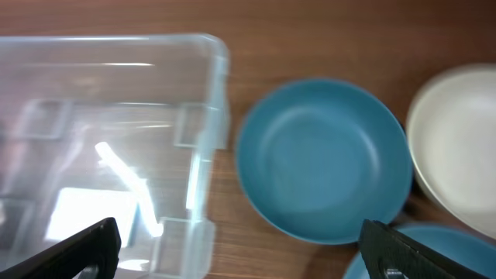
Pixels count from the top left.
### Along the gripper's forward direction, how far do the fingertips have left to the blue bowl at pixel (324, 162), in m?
I'd say 0.225 meters.

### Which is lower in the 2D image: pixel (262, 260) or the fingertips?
In the 2D image, pixel (262, 260) appears lower than the fingertips.

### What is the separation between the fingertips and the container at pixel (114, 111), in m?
0.384 meters from the fingertips.

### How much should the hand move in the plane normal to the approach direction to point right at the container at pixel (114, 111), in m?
The sideways and vertical offset from the gripper's axis to the container at pixel (114, 111) is 0.215 meters left and 0.057 meters down.

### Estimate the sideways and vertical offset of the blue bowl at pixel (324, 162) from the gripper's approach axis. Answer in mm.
The gripper should go 105 millimeters right and 99 millimeters down.

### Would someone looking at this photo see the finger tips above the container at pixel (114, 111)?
No.

